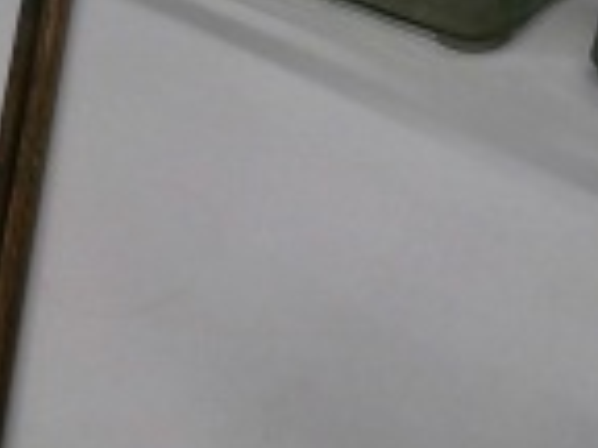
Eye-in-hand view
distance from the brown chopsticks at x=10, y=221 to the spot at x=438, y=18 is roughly eleven centimetres
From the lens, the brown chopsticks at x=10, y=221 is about nineteen centimetres away.
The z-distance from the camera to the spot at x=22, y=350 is seventeen centimetres.
